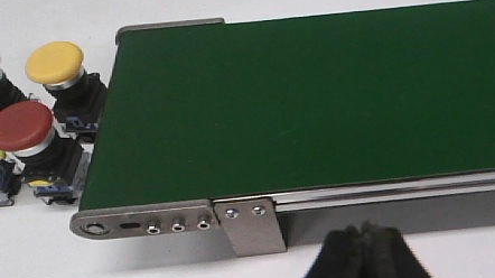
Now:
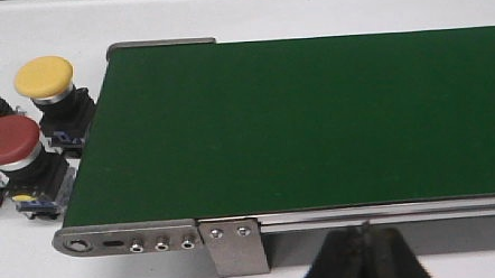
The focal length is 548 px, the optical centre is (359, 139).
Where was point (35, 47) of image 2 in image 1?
[45, 34]
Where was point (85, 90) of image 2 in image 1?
[96, 75]
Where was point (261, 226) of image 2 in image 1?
[276, 206]
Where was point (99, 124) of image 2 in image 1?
[111, 109]
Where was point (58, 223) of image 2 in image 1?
[75, 207]
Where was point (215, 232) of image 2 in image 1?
[230, 212]
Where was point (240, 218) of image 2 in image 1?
[254, 197]
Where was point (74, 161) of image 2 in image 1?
[88, 146]
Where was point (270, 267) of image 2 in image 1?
[286, 246]
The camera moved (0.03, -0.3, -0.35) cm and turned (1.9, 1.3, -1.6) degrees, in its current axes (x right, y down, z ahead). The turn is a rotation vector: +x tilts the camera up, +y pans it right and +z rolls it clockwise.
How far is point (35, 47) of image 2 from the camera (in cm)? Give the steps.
Match in image 1: (45, 34)
Lens distortion: small
With the camera's turn undone = (45, 34) rotated by (-1.9, -1.3, 1.6) degrees = (33, 43)
Parallax in y = 43 - 47 = -4 px, too small to triangulate
Depth ≈ 50.1 cm
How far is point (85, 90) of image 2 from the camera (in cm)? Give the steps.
Match in image 1: (96, 75)
Lens distortion: small
With the camera's turn undone = (96, 75) rotated by (-1.9, -1.3, 1.6) degrees = (83, 85)
Parallax in y = 85 - 90 = -5 px, too small to triangulate
Depth ≈ 41.4 cm
